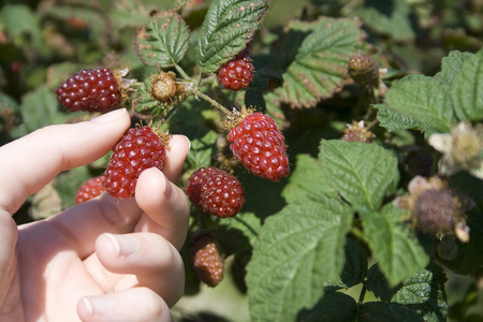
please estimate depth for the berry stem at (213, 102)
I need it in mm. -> 278 mm.
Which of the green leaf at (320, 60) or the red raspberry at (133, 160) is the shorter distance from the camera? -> The red raspberry.
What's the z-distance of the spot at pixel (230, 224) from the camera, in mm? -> 331 mm.
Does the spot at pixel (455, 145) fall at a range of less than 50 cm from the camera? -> Yes.
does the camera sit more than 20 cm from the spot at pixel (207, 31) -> Yes.
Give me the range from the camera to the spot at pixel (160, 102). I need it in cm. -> 28.0 cm.
